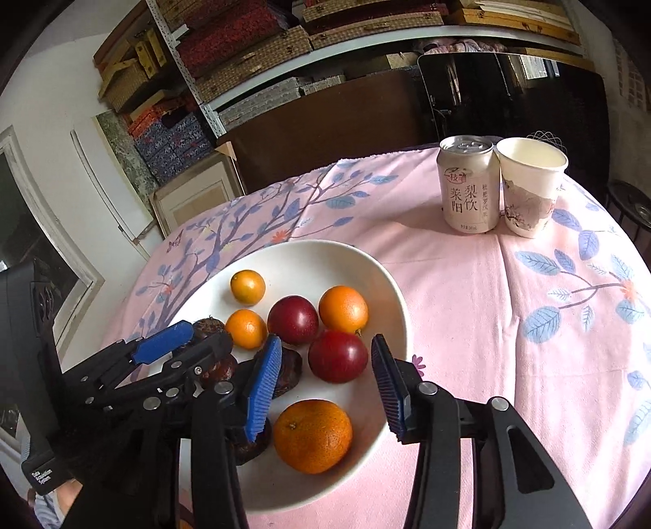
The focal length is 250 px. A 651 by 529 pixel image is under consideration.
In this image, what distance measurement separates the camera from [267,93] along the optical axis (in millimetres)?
839

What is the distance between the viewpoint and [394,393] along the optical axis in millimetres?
72

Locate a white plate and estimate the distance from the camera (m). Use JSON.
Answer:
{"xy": [309, 256], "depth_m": 0.254}

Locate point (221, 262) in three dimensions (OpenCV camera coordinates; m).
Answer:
(-0.165, -0.023, 0.366)

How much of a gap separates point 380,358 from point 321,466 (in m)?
0.071

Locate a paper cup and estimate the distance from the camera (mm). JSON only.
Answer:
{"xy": [531, 185], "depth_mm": 148}

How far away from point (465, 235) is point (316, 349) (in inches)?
7.32

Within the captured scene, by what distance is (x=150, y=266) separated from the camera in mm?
490

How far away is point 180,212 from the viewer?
3.813 feet

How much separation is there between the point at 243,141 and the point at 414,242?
1027 mm

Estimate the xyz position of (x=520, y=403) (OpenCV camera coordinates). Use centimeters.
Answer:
(12.4, 8.1, 11.0)

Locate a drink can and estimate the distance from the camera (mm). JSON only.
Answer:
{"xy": [468, 182], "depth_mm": 186}

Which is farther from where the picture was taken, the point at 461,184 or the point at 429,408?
the point at 461,184

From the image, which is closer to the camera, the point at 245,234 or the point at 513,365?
the point at 513,365

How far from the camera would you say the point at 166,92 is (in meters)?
0.922

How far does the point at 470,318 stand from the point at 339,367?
4.20 inches

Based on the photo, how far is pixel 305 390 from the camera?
173 millimetres

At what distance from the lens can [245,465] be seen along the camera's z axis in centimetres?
13.8

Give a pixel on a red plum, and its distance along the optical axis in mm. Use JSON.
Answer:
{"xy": [338, 356], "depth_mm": 152}

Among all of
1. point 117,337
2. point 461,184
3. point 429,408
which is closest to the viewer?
point 429,408

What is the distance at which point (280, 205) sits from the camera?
15.86 inches
